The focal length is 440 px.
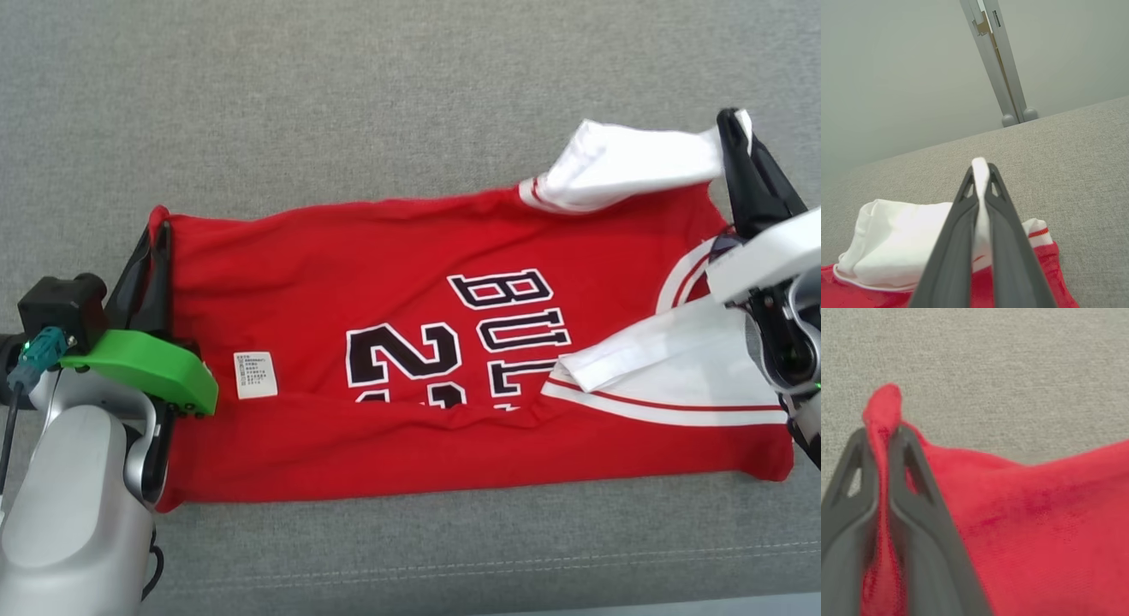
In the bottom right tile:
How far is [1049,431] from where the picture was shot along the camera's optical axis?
0.221 meters

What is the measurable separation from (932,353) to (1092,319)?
0.424 feet

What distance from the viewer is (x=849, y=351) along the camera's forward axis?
0.236 m

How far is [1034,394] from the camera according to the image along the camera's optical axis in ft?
0.783

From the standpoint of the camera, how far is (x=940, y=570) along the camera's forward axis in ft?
0.235

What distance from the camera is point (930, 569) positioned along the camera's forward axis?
0.072m

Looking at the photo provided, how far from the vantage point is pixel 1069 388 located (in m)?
0.248

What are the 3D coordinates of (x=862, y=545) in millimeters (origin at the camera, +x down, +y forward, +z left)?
(14, 73, 19)

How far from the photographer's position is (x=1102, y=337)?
11.81 inches

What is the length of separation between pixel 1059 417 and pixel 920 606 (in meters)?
0.175

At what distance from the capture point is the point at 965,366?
0.804 feet

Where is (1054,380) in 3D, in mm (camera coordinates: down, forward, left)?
(-45, 252, -42)

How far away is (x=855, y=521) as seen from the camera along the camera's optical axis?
0.074 metres

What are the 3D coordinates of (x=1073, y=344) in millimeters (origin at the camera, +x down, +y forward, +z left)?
(-72, 284, -59)

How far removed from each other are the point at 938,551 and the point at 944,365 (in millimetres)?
182
